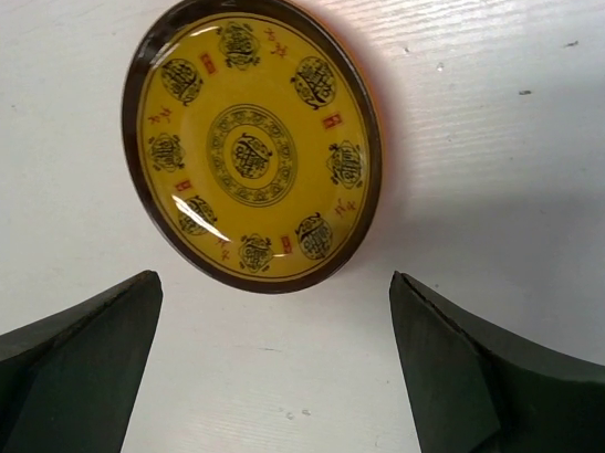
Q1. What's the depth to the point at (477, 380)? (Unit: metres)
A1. About 0.081 m from the camera.

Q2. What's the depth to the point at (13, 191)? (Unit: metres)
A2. About 0.343 m from the camera.

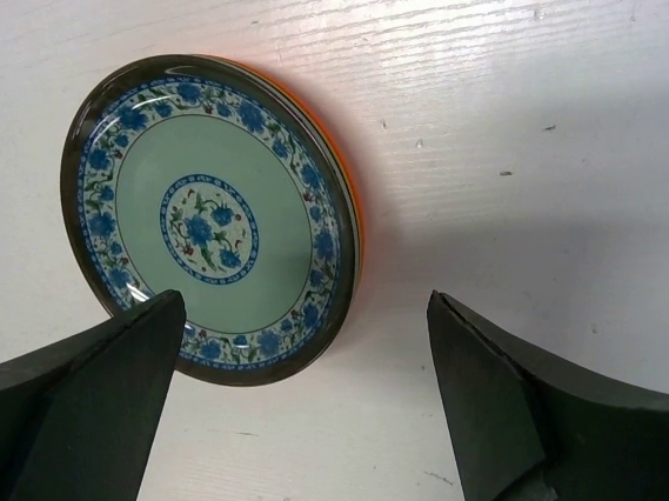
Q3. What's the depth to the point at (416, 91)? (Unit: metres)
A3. About 0.177 m from the camera.

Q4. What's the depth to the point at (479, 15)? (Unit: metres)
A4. About 0.161 m from the camera.

